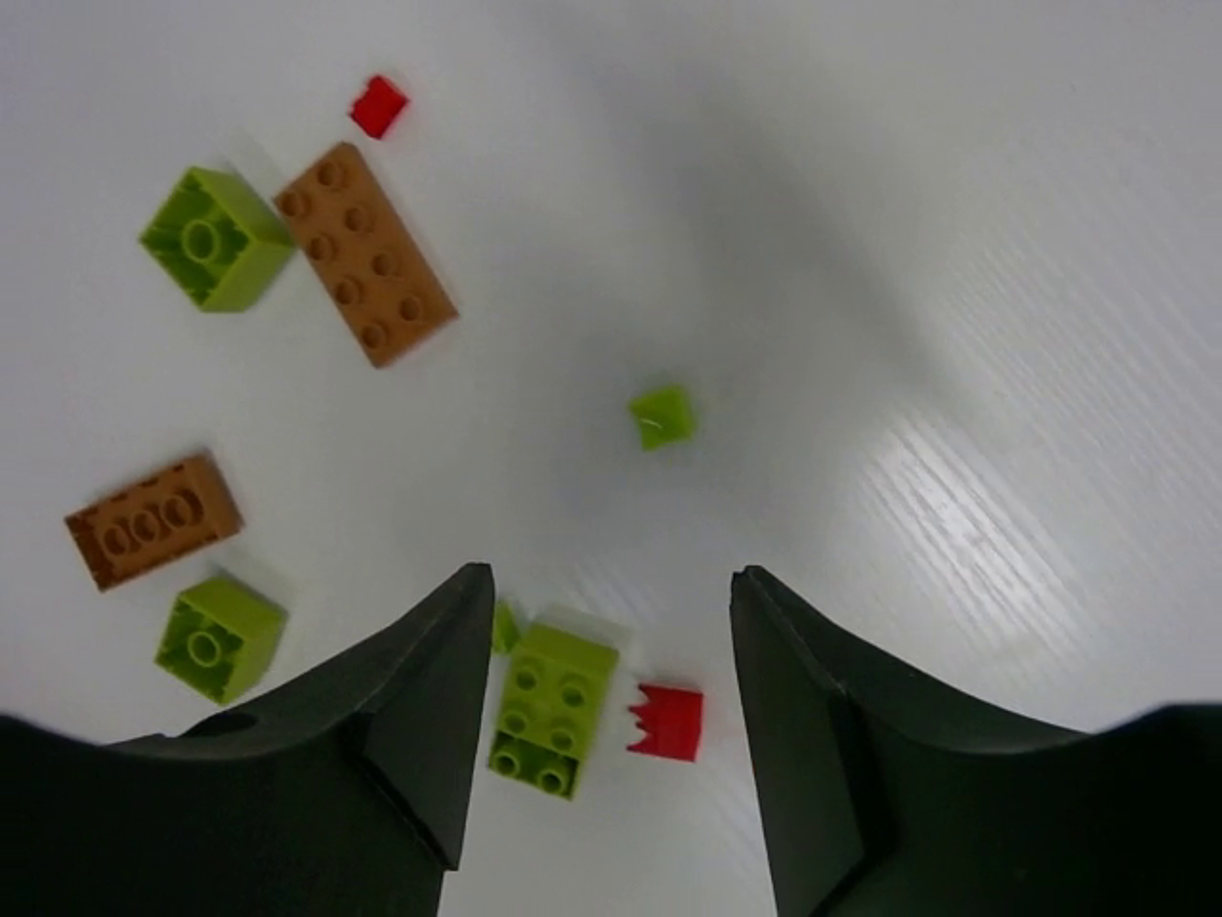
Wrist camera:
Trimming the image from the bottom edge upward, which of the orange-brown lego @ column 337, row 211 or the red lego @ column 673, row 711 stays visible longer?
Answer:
The orange-brown lego
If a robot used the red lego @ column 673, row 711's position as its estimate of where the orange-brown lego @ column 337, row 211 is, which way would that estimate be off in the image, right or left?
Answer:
Right
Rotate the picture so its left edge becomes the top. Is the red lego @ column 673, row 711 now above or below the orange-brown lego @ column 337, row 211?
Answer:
Below
